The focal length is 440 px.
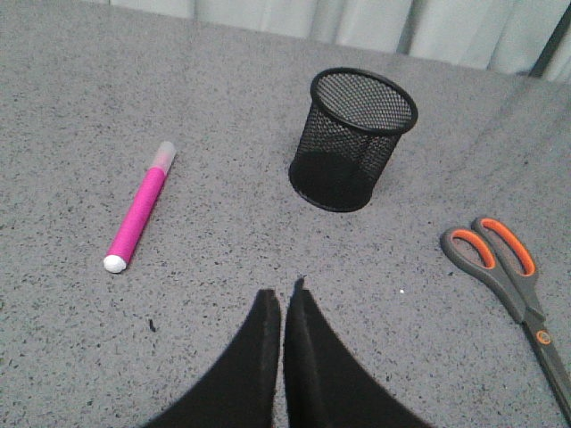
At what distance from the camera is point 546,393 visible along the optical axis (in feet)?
1.039

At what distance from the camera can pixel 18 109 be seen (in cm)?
39.5

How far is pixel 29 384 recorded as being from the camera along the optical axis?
0.813 feet

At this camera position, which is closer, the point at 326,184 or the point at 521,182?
the point at 326,184

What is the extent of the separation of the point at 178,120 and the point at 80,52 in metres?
0.145

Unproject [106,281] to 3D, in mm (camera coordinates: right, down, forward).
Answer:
(-122, 58, 301)

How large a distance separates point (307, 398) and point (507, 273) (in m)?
0.368

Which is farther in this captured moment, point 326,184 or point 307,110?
point 307,110

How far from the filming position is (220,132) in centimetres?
43.7

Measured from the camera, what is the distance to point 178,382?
266 millimetres

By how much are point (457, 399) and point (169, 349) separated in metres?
0.194

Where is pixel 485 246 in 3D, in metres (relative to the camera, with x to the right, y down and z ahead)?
(0.178, 0.045, 0.394)

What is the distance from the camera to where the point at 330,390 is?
0.070 metres

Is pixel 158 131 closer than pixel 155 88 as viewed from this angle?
Yes

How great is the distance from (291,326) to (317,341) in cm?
1.2

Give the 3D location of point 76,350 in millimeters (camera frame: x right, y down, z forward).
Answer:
(-126, 93, 266)

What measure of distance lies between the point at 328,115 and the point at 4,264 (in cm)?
24.5

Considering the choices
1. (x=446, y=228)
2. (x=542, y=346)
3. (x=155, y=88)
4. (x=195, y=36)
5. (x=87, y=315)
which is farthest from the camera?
(x=195, y=36)

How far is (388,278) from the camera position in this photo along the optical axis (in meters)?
0.357

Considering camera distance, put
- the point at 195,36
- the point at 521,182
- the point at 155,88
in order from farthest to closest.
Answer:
the point at 195,36, the point at 521,182, the point at 155,88

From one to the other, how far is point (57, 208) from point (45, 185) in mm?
26

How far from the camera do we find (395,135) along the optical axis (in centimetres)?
33.1

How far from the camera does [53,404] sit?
244mm
